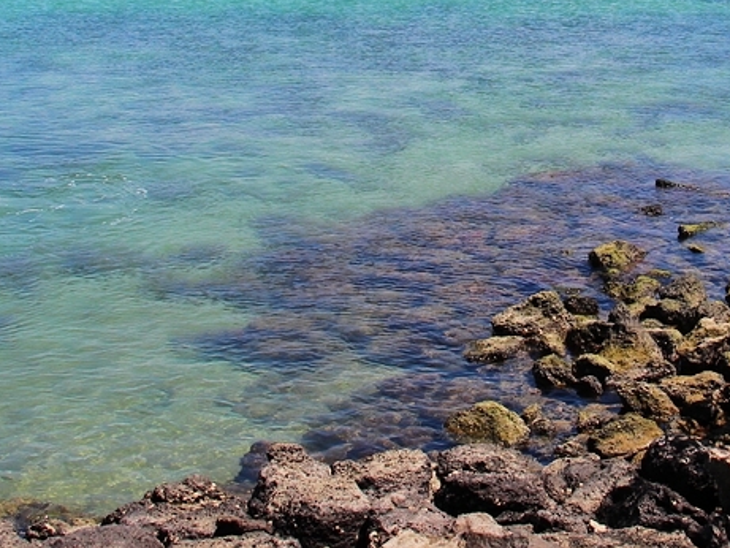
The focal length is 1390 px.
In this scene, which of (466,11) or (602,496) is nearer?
(602,496)

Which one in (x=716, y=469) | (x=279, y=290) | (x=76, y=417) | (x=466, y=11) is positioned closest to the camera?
(x=716, y=469)

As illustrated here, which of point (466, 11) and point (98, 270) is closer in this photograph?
point (98, 270)

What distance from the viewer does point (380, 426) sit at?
28.8 ft

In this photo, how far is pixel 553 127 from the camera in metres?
17.0

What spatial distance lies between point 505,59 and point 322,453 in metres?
14.6

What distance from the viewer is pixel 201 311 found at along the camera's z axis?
11.1 m

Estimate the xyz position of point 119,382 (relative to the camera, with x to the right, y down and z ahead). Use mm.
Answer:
(-1647, 728, 9859)

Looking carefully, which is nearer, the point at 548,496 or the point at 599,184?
the point at 548,496

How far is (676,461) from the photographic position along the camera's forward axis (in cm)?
673

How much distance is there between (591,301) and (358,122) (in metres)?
7.86

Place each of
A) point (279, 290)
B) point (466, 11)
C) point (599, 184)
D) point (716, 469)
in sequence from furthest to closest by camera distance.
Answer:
point (466, 11) → point (599, 184) → point (279, 290) → point (716, 469)

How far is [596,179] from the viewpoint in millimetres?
14409

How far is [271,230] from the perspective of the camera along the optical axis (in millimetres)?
13180

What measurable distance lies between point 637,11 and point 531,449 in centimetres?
2032

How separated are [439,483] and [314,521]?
1.02 meters

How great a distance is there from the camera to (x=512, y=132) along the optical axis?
1676 cm

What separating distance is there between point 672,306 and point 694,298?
0.93 feet

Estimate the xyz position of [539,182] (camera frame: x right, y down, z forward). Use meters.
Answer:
(1.81, -0.94, 14.36)

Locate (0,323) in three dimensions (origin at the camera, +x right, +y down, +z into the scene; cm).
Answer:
(-274, 36, 1109)

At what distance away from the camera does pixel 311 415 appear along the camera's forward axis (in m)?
9.05

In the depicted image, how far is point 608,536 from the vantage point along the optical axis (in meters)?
6.38

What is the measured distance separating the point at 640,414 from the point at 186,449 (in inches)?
109
